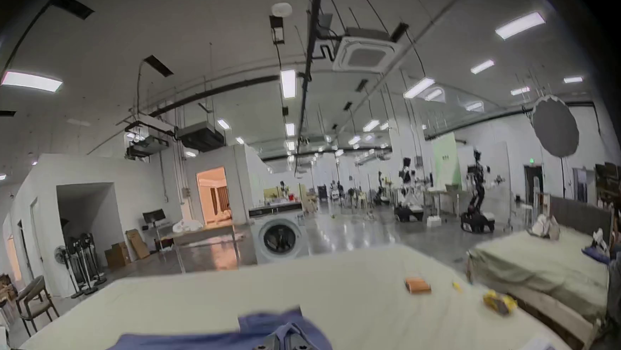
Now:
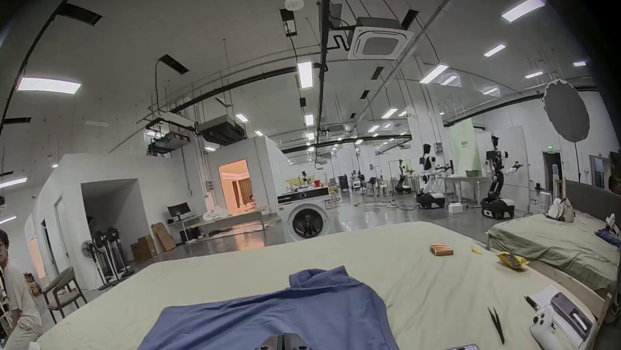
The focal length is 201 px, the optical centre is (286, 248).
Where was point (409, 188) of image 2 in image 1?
[388, 200]
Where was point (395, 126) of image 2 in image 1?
[376, 138]
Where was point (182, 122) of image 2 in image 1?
[161, 126]
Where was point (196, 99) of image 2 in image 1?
[178, 103]
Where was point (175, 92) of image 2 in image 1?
[157, 95]
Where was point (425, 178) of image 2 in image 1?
[404, 191]
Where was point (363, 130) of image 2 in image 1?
[344, 141]
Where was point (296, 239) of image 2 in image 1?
[268, 256]
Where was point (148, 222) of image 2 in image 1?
[122, 228]
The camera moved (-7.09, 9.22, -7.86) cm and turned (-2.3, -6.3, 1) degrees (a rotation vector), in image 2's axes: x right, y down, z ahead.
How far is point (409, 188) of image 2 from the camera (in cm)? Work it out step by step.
Match in image 1: (388, 200)
Lens distortion: too large to triangulate
Depth by eye: about 709.4 cm
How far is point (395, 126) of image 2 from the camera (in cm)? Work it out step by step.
Match in image 1: (376, 138)
Lens distortion: too large to triangulate
Depth by eye: about 706.7 cm
